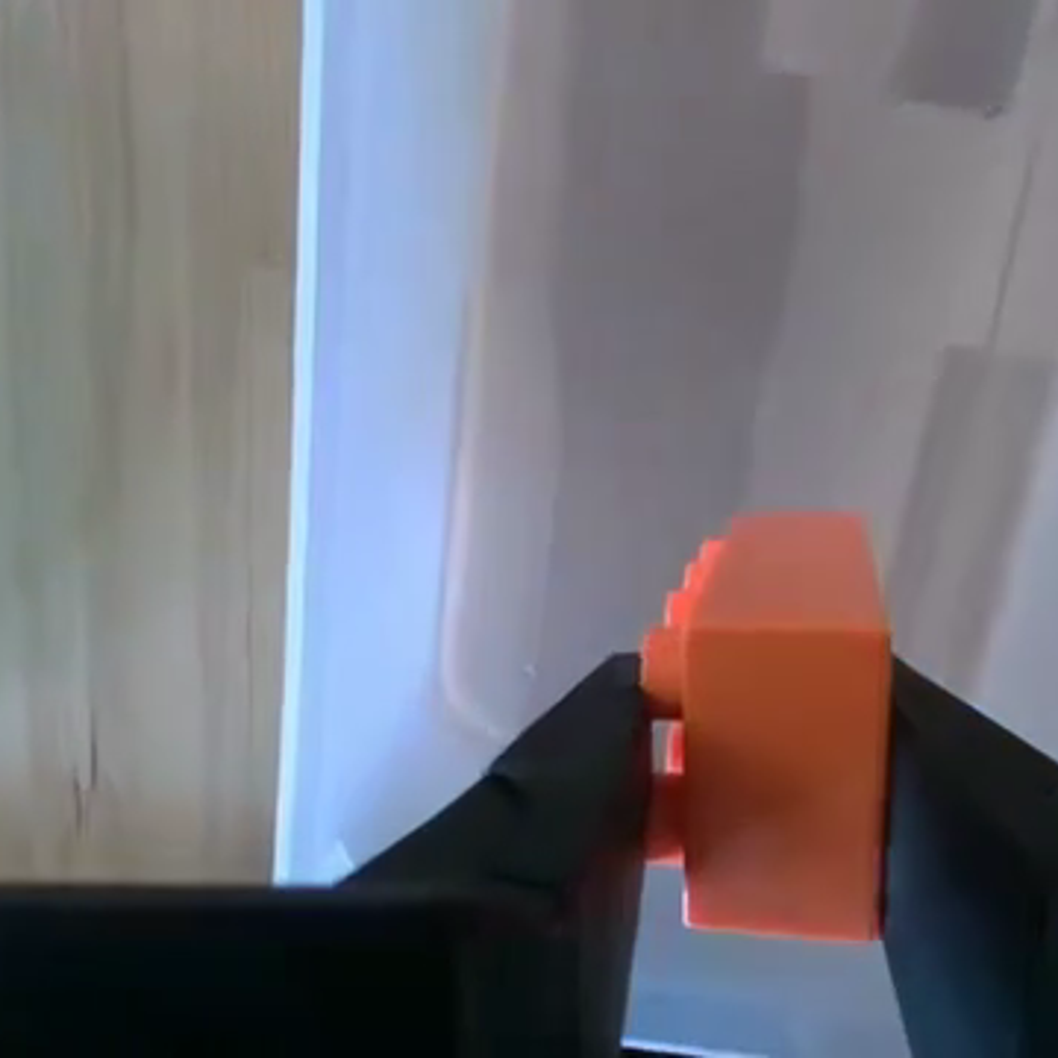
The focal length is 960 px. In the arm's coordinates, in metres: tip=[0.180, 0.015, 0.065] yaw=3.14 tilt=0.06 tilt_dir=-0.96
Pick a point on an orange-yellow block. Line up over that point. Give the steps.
Orange-yellow block: pixel (768, 648)
Going straight down, the gripper lands at: (755, 704)
Offset right in the image ≈ 0.000 m
Offset up in the image ≈ 0.016 m
Image right, in the arm's axes = (cos(yaw), sin(yaw)) = (cos(3.14), sin(3.14)) = (-1.000, 0.002)
Image up, in the arm's axes = (-sin(yaw), cos(yaw)) = (-0.002, -1.000)
Move = offset right * image right + offset up * image up = 0.000 * (-1.000, 0.002) + 0.016 * (-0.002, -1.000) = (0.000, -0.016) m
Goal = tip + move = (0.180, 0.015) + (0.000, -0.016) = (0.180, -0.001) m
Distance to move = sqrt(0.000^2 + (-0.016)^2) = 0.016 m
Already lined up (within 0.02 m)? 0.016 < 0.02, so yes
